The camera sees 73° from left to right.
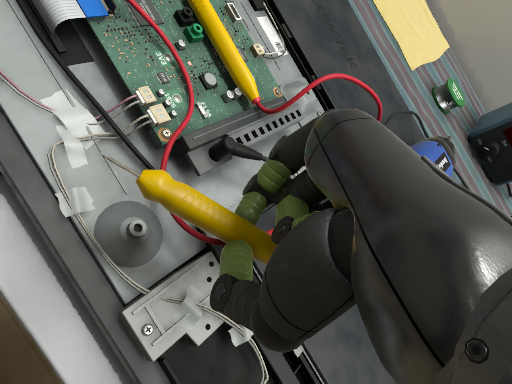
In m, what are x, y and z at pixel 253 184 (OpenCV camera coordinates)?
(-0.001, -0.004, 0.185)

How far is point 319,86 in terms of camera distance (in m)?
0.36

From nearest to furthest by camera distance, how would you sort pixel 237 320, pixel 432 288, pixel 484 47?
1. pixel 432 288
2. pixel 237 320
3. pixel 484 47

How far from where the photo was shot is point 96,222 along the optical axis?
0.19m

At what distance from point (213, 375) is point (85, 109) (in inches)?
7.03

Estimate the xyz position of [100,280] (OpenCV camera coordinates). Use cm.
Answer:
(-8.5, 4.8, 19.0)

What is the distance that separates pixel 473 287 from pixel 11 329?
0.99 meters

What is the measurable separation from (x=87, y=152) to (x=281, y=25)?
0.24 m

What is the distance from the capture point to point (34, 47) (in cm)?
20.4

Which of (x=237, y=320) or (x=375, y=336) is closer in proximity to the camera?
(x=375, y=336)

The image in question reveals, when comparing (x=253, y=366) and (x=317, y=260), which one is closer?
(x=317, y=260)

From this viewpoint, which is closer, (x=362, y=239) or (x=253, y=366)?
(x=362, y=239)

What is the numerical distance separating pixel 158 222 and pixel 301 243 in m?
0.14

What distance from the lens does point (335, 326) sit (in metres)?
0.26

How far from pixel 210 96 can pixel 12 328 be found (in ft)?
2.77

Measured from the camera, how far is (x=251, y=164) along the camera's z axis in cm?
27.8

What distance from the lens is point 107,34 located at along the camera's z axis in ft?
0.72

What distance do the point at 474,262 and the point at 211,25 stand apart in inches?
9.83

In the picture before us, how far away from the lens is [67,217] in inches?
7.47

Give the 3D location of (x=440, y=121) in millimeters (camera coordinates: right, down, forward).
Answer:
(311, -119, 586)

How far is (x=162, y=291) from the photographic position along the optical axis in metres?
0.20

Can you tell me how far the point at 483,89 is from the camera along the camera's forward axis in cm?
76.9

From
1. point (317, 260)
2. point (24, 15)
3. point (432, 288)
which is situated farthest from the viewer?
point (24, 15)
